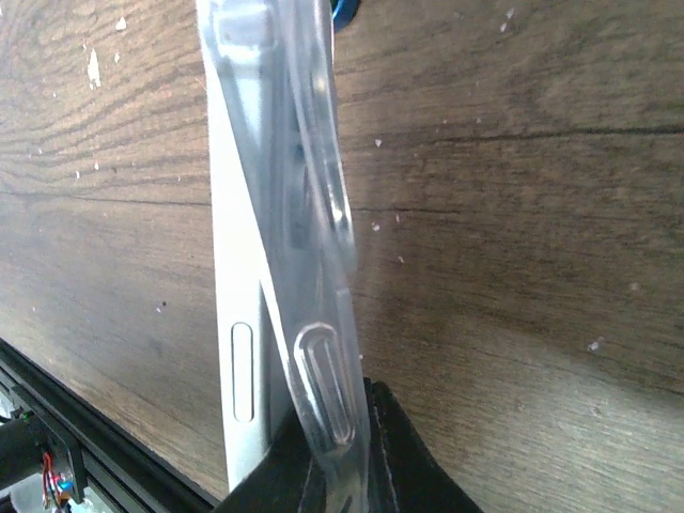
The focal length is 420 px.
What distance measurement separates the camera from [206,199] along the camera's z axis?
196 millimetres

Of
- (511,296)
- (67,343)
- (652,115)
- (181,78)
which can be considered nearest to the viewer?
(652,115)

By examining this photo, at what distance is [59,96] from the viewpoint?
0.923 feet

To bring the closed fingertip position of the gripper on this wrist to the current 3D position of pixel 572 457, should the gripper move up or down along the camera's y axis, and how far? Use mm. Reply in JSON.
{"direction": "down", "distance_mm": 21}

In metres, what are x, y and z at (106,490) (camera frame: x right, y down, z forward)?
(-0.217, 0.217, 0.383)

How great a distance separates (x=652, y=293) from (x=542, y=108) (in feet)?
0.17

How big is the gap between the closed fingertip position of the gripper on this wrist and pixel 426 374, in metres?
0.05

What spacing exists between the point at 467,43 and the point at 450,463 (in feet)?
0.42

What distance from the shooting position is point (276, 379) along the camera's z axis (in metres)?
0.06

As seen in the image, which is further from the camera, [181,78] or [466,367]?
[181,78]

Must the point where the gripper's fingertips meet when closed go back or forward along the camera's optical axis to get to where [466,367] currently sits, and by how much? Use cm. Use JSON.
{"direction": "forward", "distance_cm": 3.3}

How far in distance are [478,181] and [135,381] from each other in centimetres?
27.6

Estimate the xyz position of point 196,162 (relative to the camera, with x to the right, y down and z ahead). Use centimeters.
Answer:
(-6.8, -4.4, 19.7)

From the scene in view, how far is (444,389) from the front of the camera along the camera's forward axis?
0.442 ft

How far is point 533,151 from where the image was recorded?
4.13 inches

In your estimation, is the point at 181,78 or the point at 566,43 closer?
the point at 566,43

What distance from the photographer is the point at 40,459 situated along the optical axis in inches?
17.27

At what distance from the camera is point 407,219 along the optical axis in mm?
131

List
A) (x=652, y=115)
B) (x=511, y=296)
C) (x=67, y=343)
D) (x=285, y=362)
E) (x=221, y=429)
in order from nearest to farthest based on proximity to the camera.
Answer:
(x=285, y=362)
(x=652, y=115)
(x=511, y=296)
(x=221, y=429)
(x=67, y=343)

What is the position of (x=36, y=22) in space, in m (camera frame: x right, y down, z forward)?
(-0.206, -0.159, 0.282)

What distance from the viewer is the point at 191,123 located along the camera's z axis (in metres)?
0.19

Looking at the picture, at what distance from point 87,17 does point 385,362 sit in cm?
25.4

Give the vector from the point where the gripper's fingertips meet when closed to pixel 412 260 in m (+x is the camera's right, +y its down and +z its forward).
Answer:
(0.021, -0.033, 0.038)

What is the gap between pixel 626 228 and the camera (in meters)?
0.10

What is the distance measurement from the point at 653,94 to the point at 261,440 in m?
0.10

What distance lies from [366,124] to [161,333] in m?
0.19

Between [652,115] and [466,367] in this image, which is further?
[466,367]
